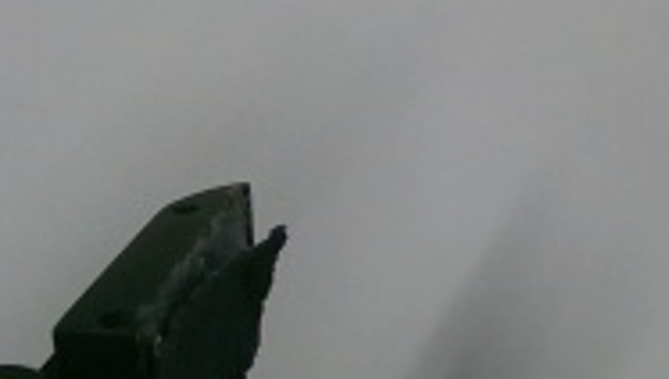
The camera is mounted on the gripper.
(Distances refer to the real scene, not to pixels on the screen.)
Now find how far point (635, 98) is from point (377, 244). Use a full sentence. The direct distance between point (377, 244) and point (635, 98) works out to 8.3 cm.
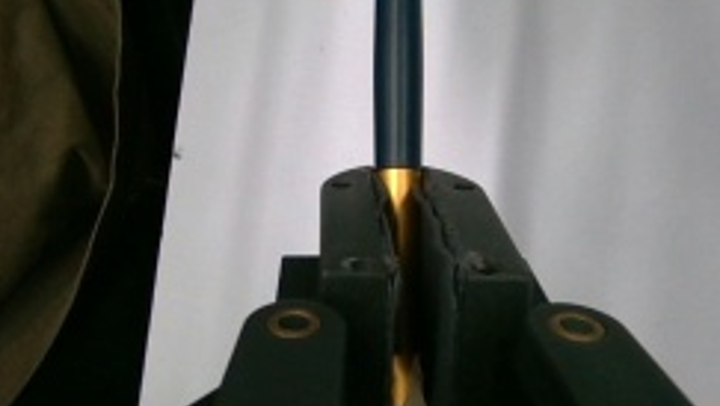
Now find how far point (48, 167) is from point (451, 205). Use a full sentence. The direct distance between point (451, 205) and point (48, 167) works out to 24.5 cm.
